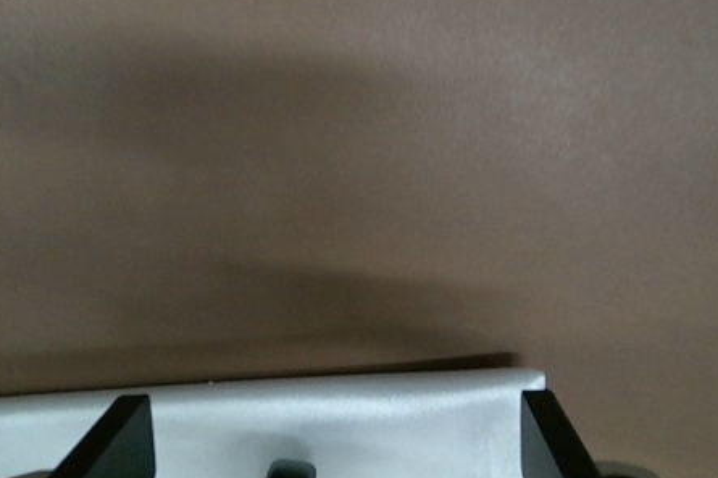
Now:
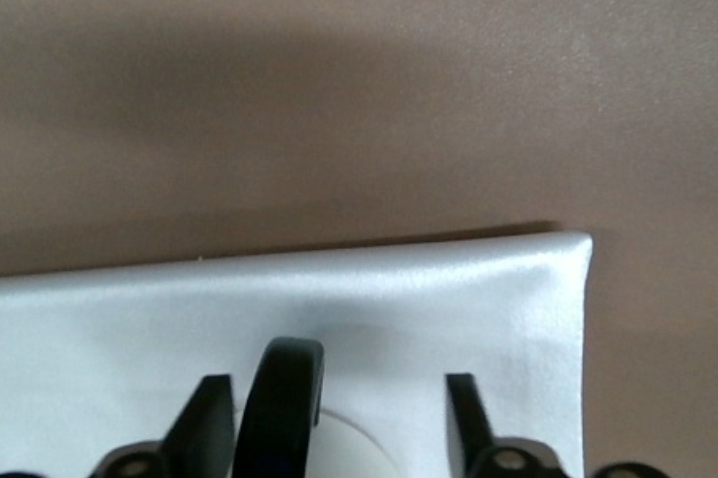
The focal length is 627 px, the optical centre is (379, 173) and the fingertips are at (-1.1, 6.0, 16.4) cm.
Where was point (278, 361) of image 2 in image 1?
out of view
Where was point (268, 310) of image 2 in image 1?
[270, 435]
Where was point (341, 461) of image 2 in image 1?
out of view
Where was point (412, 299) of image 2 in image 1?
[393, 427]
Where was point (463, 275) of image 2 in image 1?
[437, 404]
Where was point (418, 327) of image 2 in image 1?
[398, 450]
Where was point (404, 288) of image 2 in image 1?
[386, 416]
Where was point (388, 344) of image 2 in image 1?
[372, 465]
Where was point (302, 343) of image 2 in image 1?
[299, 465]
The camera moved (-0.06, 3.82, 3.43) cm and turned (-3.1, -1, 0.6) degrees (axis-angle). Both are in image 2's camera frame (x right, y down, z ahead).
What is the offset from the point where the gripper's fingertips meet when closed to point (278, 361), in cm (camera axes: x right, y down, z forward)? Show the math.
In image 1: out of view, so can't triangulate
Depth ≈ 15.8 cm
Right of the camera = (x - centre x) × depth / focal length = (278 - 379) × 15.8 / 627 = -2.5 cm
Down from the camera = (y - centre y) × depth / focal length = (361 - 173) × 15.8 / 627 = 4.7 cm
Offset = (right, down, depth) - fingertips = (-2.5, 4.7, 15.8) - (-1.1, 6.0, 16.4) = (-1.4, -1.3, -0.6) cm
Between the fingers? maybe
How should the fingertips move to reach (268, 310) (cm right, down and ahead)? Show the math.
In image 1: (270, 435)
Lens distortion: small
With the camera's turn undone = (270, 435) rotated by (3.1, 1, -0.6) degrees = (286, 396)
Disparity in y = 396 - 310 = 86 px
Pixels from centre = 396 - 173 = 223 px
Depth = (focal length × move down - pixels from centre × move ahead) / disparity = (627 × 3.82 - 223 × 3.43) / 86 = (2395.14 - 764.89) / 86 = 1630.25 / 86 = 19.0 cm
Right of the camera = (x - centre x) × depth / focal length = (268 - 379) × 19.0 / 627 = -3.4 cm
Down from the camera = (y - centre y) × depth / focal length = (310 - 173) × 19.0 / 627 = 4.2 cm
Offset = (right, down, depth) - fingertips = (-3.4, 4.2, 19.0) - (-1.1, 6.0, 16.4) = (-2.3, -1.8, 2.6) cm
Between the fingers? no
